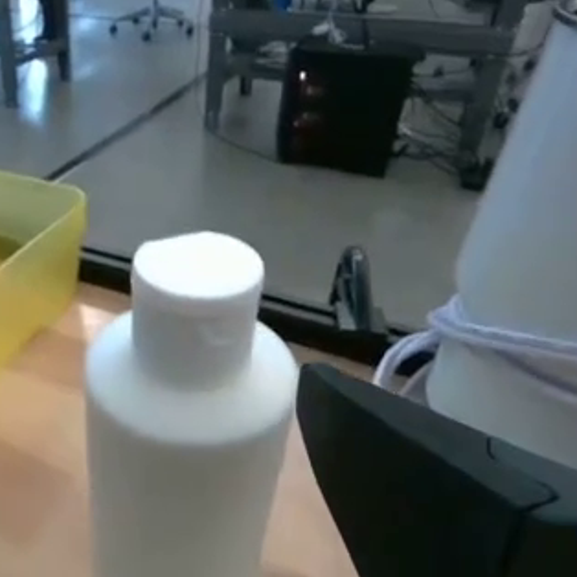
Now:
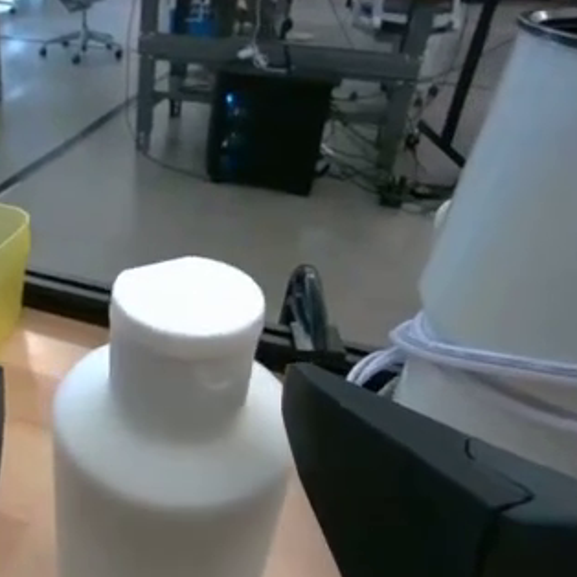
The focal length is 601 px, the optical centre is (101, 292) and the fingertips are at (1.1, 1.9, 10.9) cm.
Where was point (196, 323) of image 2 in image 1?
[201, 287]
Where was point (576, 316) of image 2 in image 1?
out of view
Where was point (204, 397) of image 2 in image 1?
[210, 351]
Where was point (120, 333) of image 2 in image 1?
[139, 296]
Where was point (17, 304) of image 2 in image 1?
[73, 278]
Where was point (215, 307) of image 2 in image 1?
[219, 274]
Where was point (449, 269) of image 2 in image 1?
[484, 254]
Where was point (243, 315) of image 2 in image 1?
[242, 281]
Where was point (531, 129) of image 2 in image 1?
[559, 119]
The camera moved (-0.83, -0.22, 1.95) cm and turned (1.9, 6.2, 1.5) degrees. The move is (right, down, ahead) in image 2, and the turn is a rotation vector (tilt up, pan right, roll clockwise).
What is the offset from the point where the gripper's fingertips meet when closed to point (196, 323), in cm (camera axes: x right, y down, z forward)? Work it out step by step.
In image 1: (201, 287)
Lens distortion: small
Without the rotation = (201, 287) rotated by (-1.9, -6.2, -1.5) degrees = (135, 305)
Shift in x = 135 - 196 = -61 px
Pixels from centre = 135 - 101 = 34 px
Depth = (focal length × move right - pixels from centre × move ahead) / shift = (601 × (-0.83) - 34 × 1.95) / (-61) = (-498.83 - 66.3) / (-61) = -565.13 / (-61) = 9.3 cm
Right of the camera = (x - centre x) × depth / focal length = (196 - 101) × 9.3 / 601 = 1.5 cm
Down from the camera = (y - centre y) × depth / focal length = (323 - 292) × 9.3 / 601 = 0.5 cm
From the fingertips = (right, down, depth) - fingertips = (1.5, 0.5, 9.3) - (1.1, 1.9, 10.9) = (0.4, -1.4, -1.6) cm
Between the fingers? no
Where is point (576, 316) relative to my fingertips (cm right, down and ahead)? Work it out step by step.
In image 1: out of view, so can't triangulate
Depth ≈ 16.3 cm
Right of the camera ≈ 13.1 cm
Down from the camera ≈ 0.7 cm
From the fingertips = (right, down, depth) - fingertips = (13.1, 0.7, 16.3) - (1.1, 1.9, 10.9) = (12.0, -1.2, 5.4) cm
Between the fingers? no
